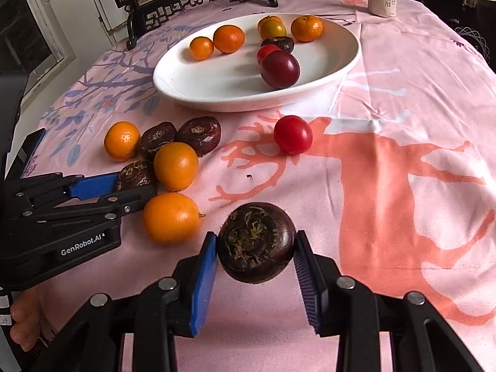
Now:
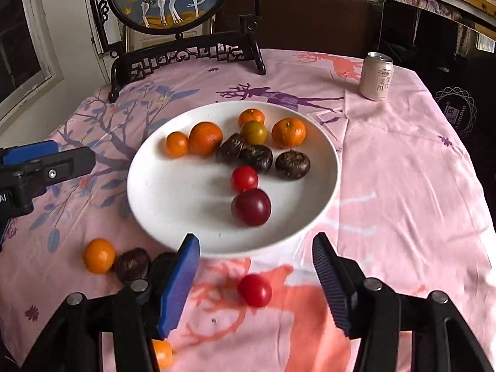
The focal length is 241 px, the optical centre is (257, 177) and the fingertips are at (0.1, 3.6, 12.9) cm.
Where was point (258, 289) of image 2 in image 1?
[297, 129]
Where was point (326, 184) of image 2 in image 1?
[350, 47]
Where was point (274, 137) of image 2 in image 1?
[293, 32]
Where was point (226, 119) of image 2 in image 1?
[246, 29]
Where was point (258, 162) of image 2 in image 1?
[281, 44]
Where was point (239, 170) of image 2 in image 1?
[264, 48]
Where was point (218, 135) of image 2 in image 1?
[241, 34]
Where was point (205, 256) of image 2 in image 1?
[236, 104]
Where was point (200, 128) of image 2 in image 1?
[222, 30]
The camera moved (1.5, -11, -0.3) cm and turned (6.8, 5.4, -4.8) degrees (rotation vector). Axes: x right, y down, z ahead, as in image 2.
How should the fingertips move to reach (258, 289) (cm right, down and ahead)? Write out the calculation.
Same point in image 1: (297, 129)
Lens distortion: too large to triangulate
Depth by eye ≈ 18.6 cm
Right of the camera ≈ 0.0 cm
Down from the camera ≈ 9.4 cm
From the fingertips = (right, down, depth) − fingertips = (0.0, 9.4, 18.6) − (0.1, 3.6, 12.9) = (-0.1, 5.8, 5.7) cm
Would closing now pinch that exact spot? no
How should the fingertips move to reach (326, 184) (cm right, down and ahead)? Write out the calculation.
Same point in image 1: (350, 47)
Lens distortion: too large to triangulate
Depth by eye ≈ 25.6 cm
Right of the camera ≈ 7.5 cm
Down from the camera ≈ 0.8 cm
From the fingertips = (right, down, depth) − fingertips = (7.5, 0.8, 25.6) − (0.1, 3.6, 12.9) = (7.4, -2.8, 12.7) cm
Would closing now pinch that exact spot? no
